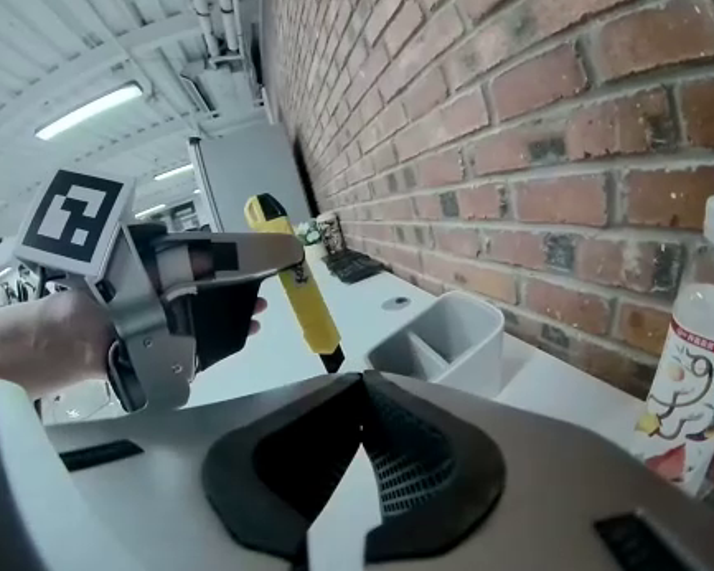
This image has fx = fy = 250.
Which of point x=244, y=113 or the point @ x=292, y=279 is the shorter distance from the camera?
The point @ x=292, y=279
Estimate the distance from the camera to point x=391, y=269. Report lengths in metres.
~0.683m
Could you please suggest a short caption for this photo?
Gripper work at a white table
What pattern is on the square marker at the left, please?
Black and white blocky code
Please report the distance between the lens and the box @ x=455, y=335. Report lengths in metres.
~0.274m
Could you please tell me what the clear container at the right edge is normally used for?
Holding a drink
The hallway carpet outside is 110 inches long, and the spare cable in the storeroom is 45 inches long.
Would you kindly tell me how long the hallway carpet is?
110 inches
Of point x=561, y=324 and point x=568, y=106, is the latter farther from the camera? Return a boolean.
False
